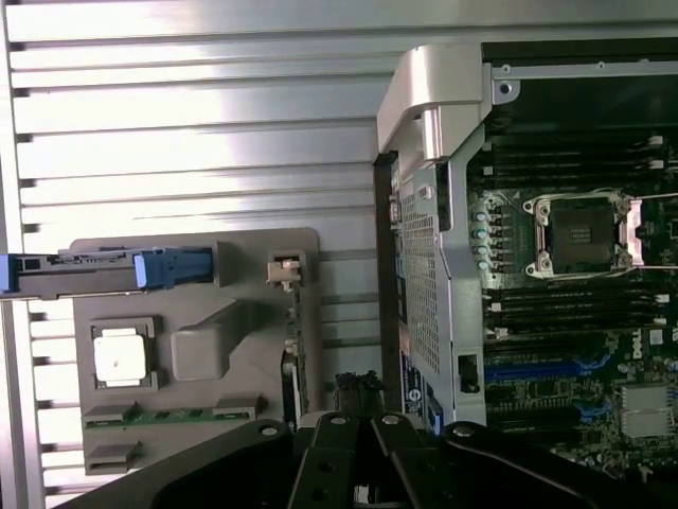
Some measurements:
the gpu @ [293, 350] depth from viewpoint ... 29.5cm.
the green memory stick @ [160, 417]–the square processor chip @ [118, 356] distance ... 6.3cm.
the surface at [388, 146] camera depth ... 30.3cm.
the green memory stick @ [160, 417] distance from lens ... 35.5cm.
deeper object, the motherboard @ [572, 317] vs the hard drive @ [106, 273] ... The motherboard.
